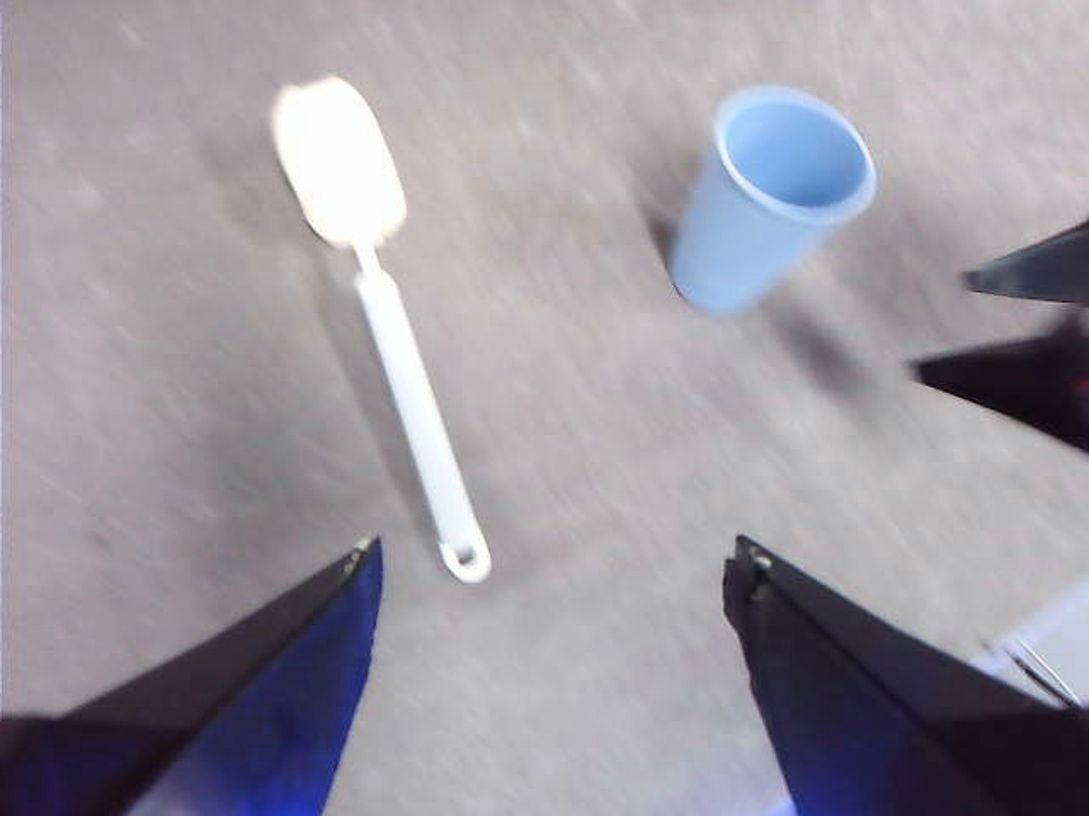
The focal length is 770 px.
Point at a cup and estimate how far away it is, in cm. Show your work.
Position in the image: (788, 174)
Opposite edges: (712, 145), (804, 254)
Size in pixels = √((804 - 712)² + (254 - 145)²) = 143 px
True size ≈ 7.5 cm
Distance from the camera = focal length · true size / size in pixels = 770 · 7.5 / 143 = 40.4 cm
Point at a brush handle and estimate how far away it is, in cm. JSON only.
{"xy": [463, 544], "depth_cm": 36.5}
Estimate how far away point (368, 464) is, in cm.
38.2
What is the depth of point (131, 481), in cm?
35.6
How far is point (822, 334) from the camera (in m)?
0.48
